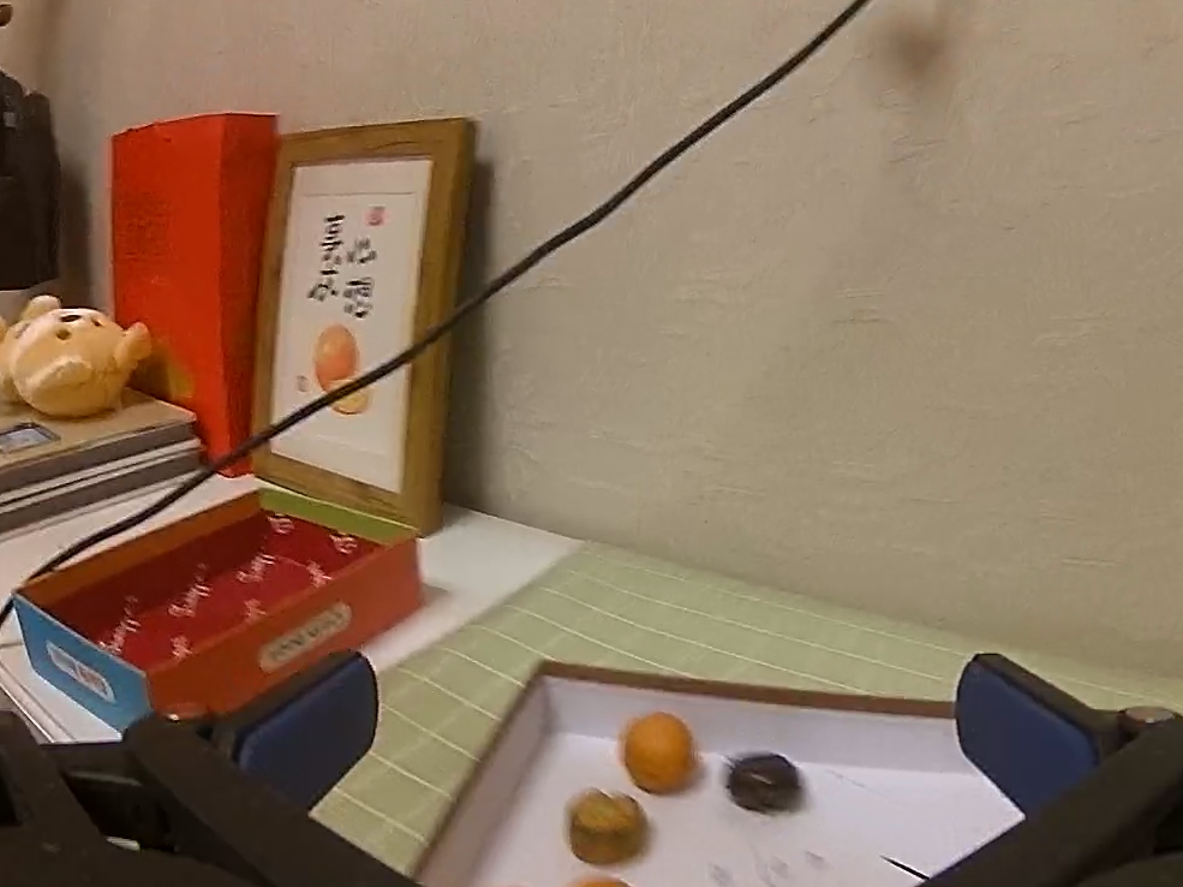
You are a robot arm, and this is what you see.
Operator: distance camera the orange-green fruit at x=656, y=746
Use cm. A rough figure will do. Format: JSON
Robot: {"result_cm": 42}
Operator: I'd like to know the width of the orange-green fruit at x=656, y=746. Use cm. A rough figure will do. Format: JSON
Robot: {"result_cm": 4}
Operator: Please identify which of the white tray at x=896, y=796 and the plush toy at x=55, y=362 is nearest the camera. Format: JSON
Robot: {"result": "white tray"}
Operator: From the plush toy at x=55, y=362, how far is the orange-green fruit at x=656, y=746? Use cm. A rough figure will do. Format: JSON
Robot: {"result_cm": 72}
